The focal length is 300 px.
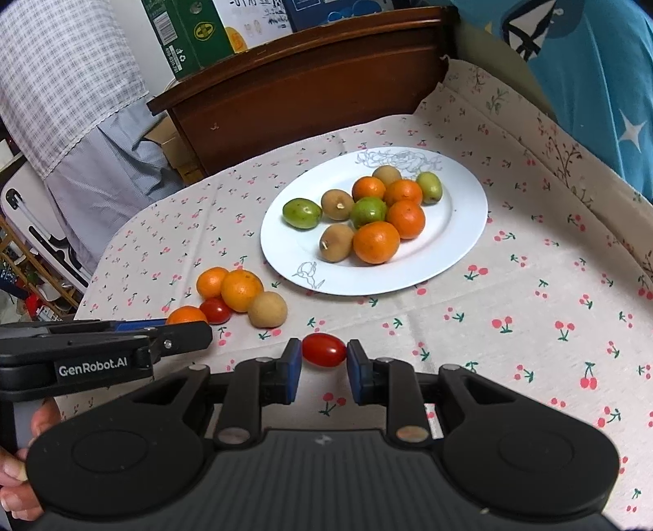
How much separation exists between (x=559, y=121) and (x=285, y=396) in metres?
0.250

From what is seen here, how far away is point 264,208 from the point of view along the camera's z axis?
33.4 centimetres

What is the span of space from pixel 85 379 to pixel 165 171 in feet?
2.241

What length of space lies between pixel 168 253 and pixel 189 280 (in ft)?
0.265

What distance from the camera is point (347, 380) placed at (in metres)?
0.173

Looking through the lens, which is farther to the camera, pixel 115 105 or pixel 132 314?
pixel 115 105

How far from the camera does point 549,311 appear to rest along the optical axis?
15.4 cm

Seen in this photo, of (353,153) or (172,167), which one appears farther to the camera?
(172,167)

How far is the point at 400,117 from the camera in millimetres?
380

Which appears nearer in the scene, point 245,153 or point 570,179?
point 570,179

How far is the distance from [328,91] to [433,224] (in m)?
0.285

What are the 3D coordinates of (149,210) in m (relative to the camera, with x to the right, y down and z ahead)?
(-0.291, -0.107, 0.447)

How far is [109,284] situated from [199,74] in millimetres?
327

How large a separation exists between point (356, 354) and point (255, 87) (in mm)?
423

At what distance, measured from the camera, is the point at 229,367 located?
0.203 m

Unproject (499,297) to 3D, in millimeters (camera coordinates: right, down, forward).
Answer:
(116, 15, 174)

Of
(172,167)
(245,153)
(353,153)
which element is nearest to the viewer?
(353,153)

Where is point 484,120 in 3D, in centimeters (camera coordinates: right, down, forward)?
(17.6, -16.8, 26.6)

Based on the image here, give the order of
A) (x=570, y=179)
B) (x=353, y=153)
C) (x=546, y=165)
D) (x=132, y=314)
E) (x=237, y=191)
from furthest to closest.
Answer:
(x=237, y=191) → (x=353, y=153) → (x=132, y=314) → (x=546, y=165) → (x=570, y=179)

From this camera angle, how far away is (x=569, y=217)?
0.583 ft

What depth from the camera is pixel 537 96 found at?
17.1cm

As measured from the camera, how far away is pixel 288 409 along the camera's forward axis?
0.171 meters

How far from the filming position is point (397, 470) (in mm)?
46
